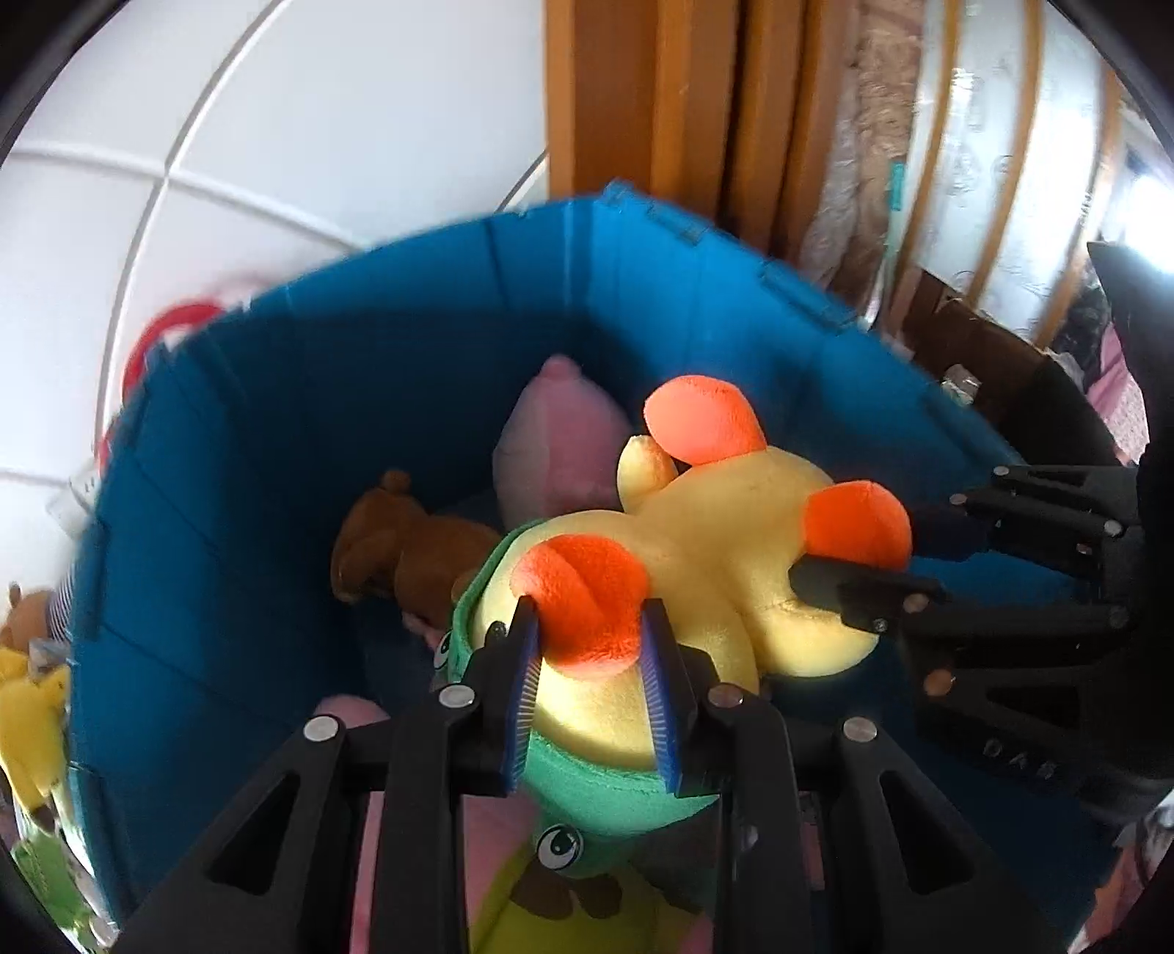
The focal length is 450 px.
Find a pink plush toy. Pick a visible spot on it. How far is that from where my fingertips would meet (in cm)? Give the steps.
Where the fingertips would meet: pixel (585, 613), depth ~ 13.1 cm
Pink plush toy: pixel (558, 441), depth ~ 35.5 cm
Forward = object depth - fingertip depth = 35.5 - 13.1 = 22.4 cm
Right of the fingertips ~ -2.1 cm
Down from the fingertips ~ -7.8 cm
Straight-line distance = sqrt(forward**2 + right**2 + down**2) = sqrt(22.4**2 + (-2.1)**2 + (-7.8)**2) = 23.8 cm
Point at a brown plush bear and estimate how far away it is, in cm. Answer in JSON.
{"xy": [397, 544], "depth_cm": 35.0}
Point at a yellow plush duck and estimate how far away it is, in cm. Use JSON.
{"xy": [705, 544], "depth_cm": 14.8}
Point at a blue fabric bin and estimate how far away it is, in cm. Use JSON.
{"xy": [257, 441], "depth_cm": 31.0}
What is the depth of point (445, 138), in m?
0.39
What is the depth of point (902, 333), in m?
0.84
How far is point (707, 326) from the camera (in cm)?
27.9
